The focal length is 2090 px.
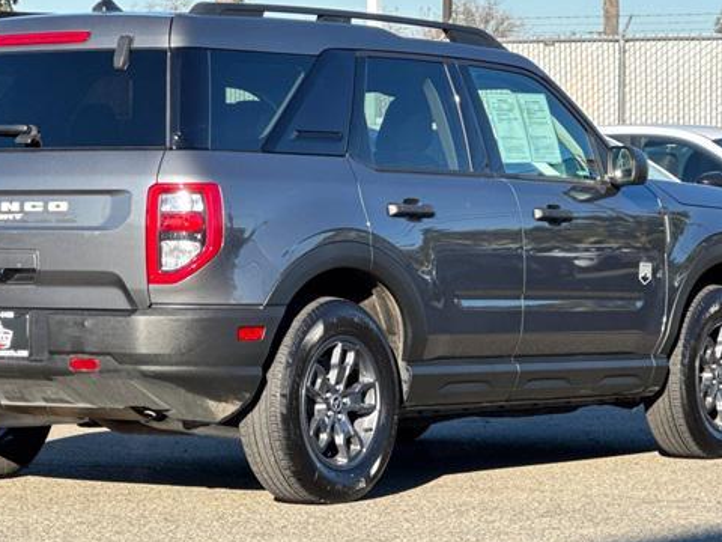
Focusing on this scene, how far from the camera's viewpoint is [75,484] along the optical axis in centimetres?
937

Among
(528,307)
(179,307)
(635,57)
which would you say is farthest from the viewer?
(635,57)

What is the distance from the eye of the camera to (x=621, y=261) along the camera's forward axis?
10099mm

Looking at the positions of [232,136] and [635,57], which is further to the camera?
[635,57]

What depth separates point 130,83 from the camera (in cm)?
838

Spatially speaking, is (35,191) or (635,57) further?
(635,57)

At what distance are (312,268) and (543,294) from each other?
63.5 inches

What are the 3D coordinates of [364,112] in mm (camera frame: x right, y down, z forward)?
(16, -688, 9044)

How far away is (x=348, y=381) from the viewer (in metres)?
8.79

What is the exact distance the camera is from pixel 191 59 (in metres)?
8.35

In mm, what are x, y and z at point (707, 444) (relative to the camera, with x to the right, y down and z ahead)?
(1728, 866, 10453)

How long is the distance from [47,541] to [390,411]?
1.78m

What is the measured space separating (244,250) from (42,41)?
1.34 m

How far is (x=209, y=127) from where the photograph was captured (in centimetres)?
827

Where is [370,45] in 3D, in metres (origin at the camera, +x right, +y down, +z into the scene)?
(0.04, -0.99, 9.21)

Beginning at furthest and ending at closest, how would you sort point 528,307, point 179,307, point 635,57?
point 635,57
point 528,307
point 179,307

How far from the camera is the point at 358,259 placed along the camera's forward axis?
8.68 meters

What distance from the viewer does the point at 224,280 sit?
26.6 feet

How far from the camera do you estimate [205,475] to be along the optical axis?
975cm

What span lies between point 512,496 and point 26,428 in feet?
7.70

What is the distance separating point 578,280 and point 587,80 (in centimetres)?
2223

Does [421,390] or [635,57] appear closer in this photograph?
[421,390]

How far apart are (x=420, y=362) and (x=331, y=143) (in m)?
1.08
